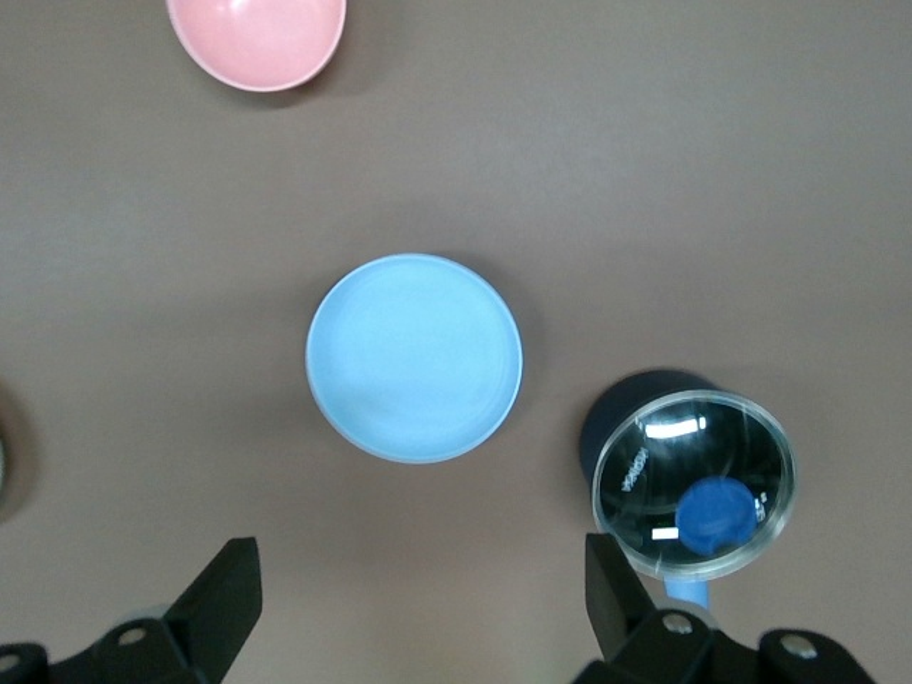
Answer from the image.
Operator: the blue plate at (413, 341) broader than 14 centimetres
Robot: Yes.
